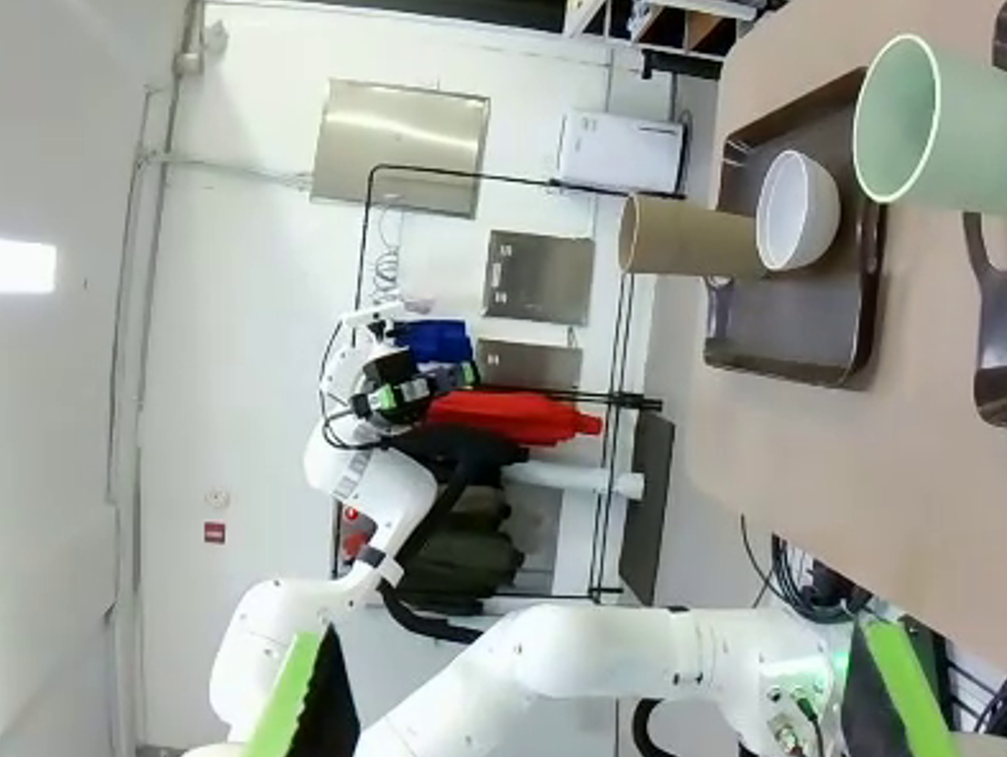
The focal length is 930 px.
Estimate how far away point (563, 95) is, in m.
4.813
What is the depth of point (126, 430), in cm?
419.3
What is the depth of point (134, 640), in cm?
439.1
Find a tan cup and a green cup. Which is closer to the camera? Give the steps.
Tan cup: at (665, 236), depth ≈ 95.1 cm
Green cup: at (957, 134), depth ≈ 40.1 cm
Depths: 40.1 < 95.1
Answer: green cup
